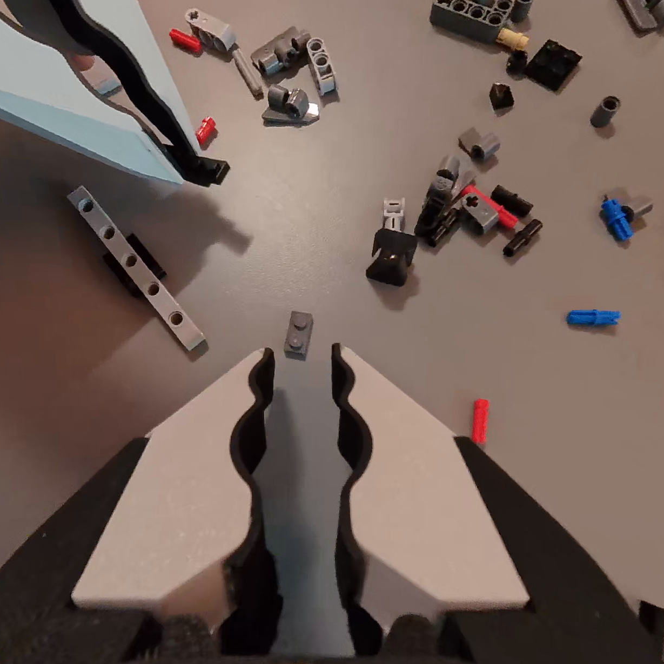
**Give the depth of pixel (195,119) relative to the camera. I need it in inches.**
8.0 in

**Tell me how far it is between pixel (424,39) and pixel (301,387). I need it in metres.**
0.161 m

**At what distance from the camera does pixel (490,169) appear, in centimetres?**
19.1 cm

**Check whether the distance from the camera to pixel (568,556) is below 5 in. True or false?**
True

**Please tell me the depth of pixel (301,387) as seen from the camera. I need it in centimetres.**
16.3 cm

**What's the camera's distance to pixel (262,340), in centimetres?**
16.9 cm

